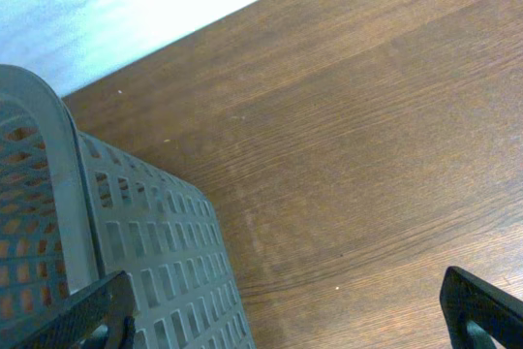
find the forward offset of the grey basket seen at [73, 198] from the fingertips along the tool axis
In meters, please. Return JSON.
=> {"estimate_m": 0.074}
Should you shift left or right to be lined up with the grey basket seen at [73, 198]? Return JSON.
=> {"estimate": "left"}
